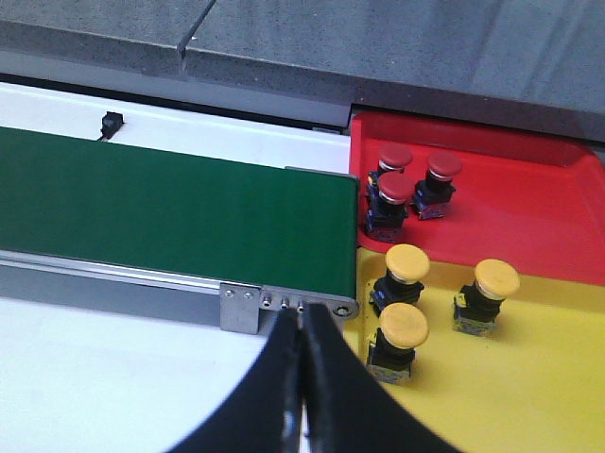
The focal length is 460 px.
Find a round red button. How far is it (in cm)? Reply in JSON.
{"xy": [395, 186], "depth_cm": 46.1}
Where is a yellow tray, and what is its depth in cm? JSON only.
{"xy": [522, 389], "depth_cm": 40.4}
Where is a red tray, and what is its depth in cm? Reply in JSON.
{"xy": [527, 203], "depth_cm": 57.8}
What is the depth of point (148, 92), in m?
0.64
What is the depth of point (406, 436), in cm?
6.3
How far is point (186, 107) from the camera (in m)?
0.65
